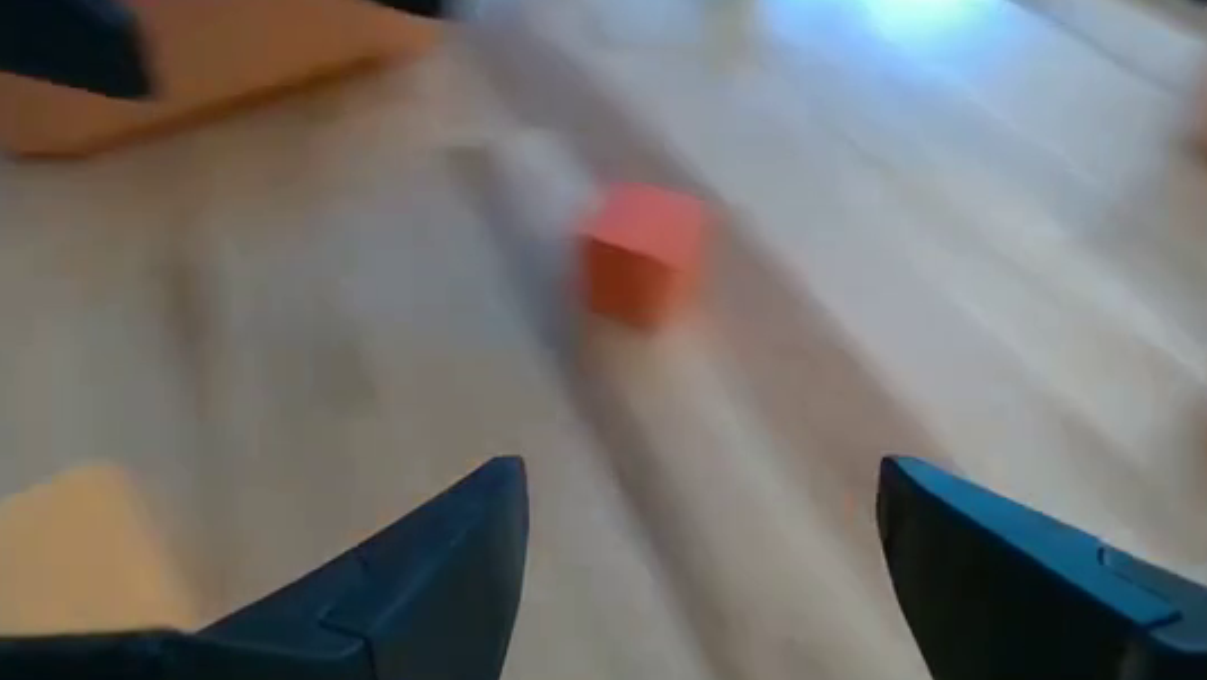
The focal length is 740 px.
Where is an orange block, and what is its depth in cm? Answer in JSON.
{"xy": [645, 230], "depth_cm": 21.1}
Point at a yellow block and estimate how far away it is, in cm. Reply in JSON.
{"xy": [70, 561], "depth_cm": 15.6}
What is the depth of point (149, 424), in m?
0.199
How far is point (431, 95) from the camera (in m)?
0.315
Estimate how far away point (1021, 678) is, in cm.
7.3
